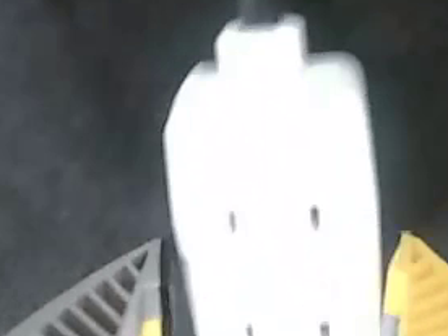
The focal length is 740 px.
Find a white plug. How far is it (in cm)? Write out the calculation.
Location: (267, 130)
Edges: (171, 209), (376, 190)
Apparent size = √((376 - 171)² + (209 - 190)²) = 206 px
Actual size ≈ 2.9 cm
Depth = focal length × actual size / apparent size = 740 × 2.9 / 206 = 10.4 cm
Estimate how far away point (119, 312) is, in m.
0.111
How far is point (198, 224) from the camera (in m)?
0.105
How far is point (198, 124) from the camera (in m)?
0.101
